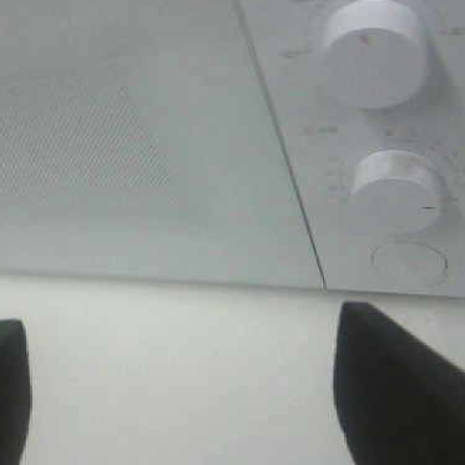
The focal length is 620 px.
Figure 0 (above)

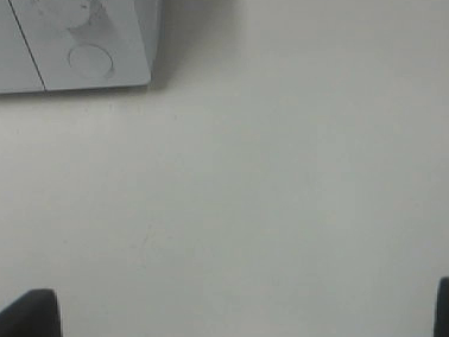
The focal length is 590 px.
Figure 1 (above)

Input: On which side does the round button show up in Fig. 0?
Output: right
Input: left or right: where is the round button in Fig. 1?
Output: left
